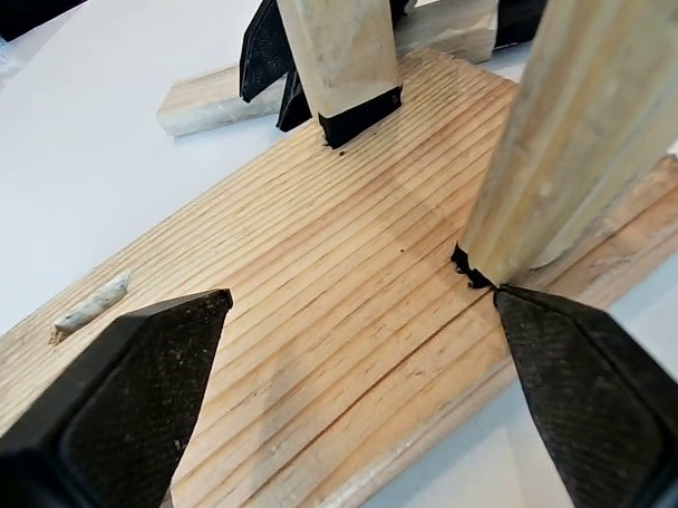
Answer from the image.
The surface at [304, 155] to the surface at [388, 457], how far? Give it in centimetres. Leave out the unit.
14.7

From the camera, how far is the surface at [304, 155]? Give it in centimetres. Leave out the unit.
18.3

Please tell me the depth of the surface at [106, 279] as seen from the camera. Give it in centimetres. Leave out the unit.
16.1

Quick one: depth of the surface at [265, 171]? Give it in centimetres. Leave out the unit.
18.5

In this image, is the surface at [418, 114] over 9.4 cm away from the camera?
yep

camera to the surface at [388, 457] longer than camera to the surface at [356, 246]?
nope

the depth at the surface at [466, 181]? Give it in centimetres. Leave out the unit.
13.7

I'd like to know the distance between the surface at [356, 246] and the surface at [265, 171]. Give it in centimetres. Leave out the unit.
7.9

